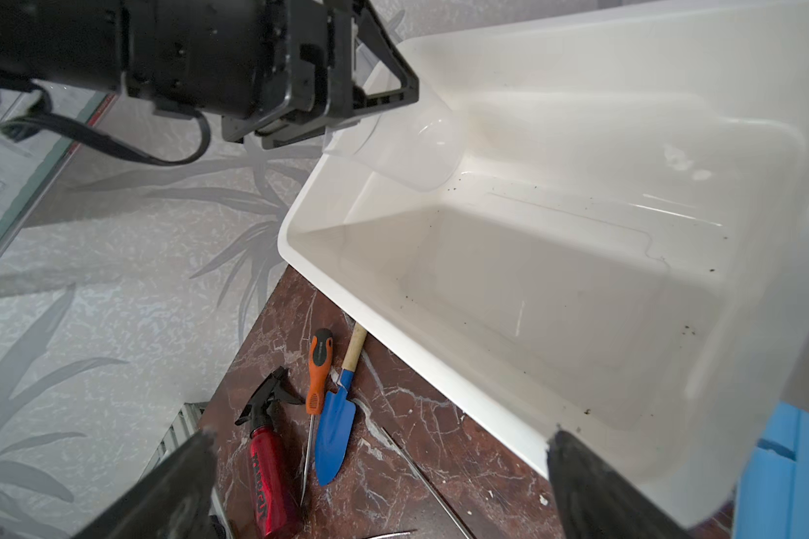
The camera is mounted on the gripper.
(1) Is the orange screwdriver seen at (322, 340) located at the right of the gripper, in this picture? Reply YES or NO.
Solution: NO
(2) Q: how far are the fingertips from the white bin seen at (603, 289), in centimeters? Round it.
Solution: 29 cm
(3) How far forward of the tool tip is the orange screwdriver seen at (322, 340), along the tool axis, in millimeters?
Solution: 287 mm
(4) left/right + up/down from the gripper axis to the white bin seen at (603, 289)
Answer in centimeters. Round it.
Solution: right: 20 cm, down: 7 cm
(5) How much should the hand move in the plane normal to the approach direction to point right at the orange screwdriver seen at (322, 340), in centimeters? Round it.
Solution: left: 7 cm, down: 21 cm
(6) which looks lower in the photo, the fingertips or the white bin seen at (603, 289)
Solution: the fingertips
